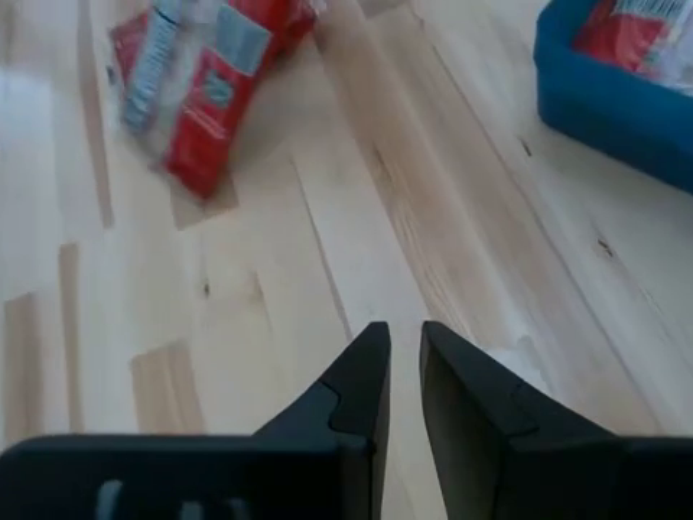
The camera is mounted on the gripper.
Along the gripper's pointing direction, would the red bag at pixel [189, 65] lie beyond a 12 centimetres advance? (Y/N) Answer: Y
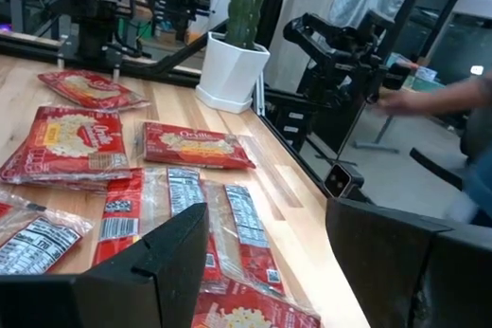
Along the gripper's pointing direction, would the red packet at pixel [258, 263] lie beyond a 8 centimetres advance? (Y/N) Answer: Y
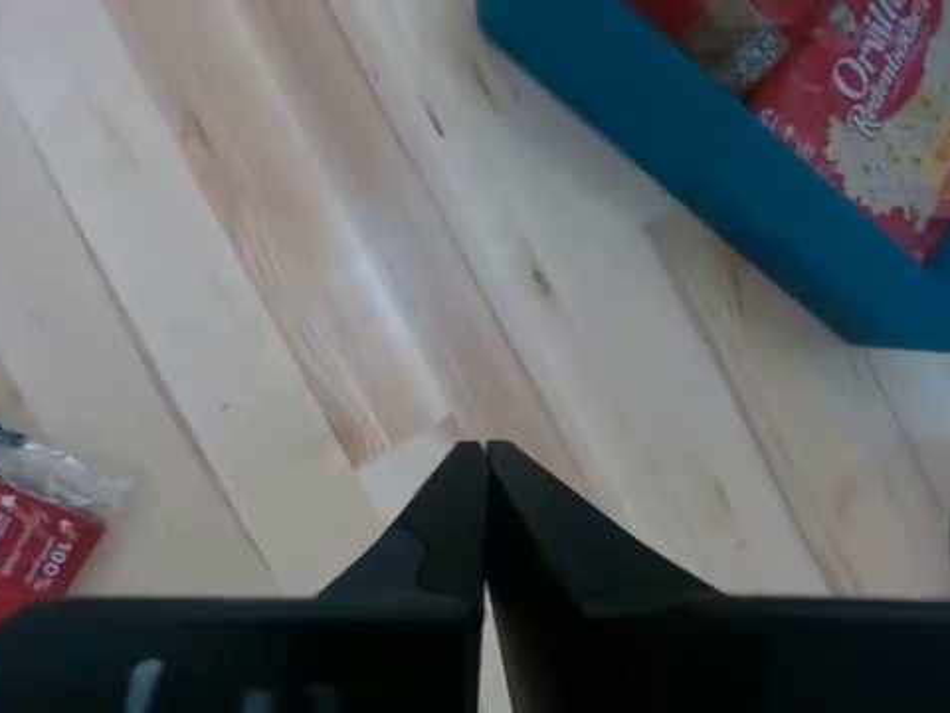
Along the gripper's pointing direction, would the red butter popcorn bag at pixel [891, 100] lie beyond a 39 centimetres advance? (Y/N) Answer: N
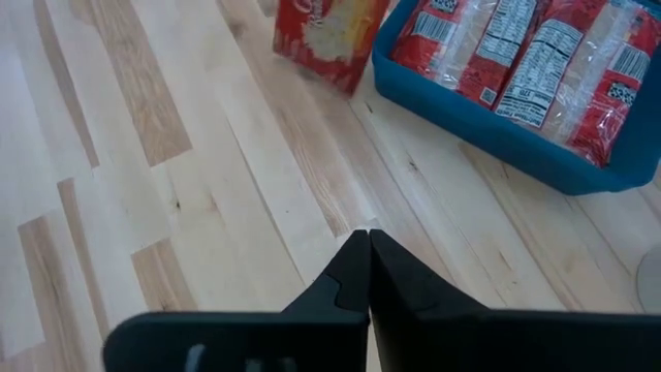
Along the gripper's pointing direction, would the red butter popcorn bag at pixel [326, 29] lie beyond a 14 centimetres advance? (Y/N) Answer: Y
